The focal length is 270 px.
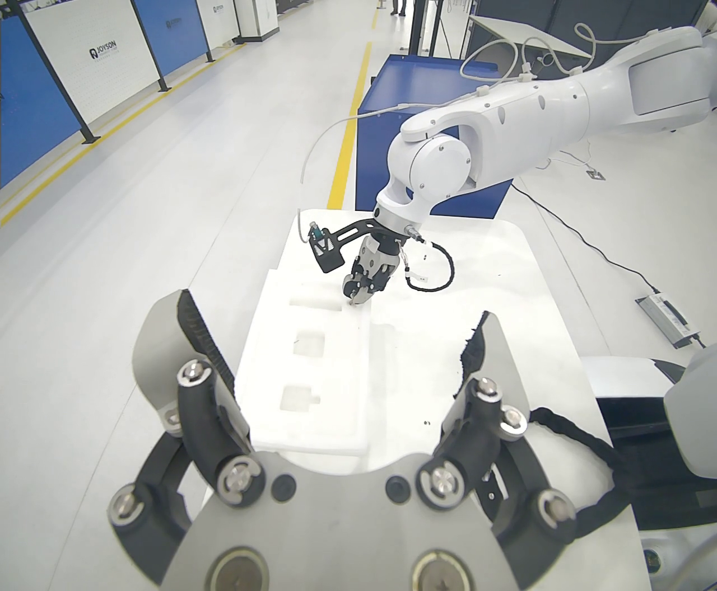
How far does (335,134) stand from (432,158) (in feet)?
8.03

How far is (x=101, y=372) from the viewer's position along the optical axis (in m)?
1.08

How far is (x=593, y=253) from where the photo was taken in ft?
4.85

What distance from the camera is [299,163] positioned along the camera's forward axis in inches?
81.61

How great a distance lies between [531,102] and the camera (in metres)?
0.28

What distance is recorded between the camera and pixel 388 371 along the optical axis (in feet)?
1.51

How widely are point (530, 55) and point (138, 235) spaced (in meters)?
2.87

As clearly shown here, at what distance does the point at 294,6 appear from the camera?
5703 millimetres

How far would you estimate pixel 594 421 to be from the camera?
400 millimetres

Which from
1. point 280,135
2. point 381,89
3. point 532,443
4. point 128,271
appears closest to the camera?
point 532,443

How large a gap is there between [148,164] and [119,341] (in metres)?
1.73

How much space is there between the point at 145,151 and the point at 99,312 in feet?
5.91

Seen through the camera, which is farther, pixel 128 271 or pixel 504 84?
pixel 128 271

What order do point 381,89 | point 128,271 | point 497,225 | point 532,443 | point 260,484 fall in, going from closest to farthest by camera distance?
point 260,484, point 532,443, point 497,225, point 381,89, point 128,271

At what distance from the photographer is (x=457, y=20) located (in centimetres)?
400.3

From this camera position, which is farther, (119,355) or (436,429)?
(119,355)

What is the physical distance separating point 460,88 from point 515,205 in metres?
1.25

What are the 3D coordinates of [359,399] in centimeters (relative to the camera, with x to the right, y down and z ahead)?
(2.4, 14.5, 39.0)

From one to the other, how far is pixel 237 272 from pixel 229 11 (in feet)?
18.73

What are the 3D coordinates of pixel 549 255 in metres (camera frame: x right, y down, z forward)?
(1.166, -0.256, 1.472)

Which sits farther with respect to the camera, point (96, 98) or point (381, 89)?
point (96, 98)

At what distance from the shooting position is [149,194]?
6.127 ft

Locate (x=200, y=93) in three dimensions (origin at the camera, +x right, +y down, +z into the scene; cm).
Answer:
(-175.9, -256.6, 315.5)
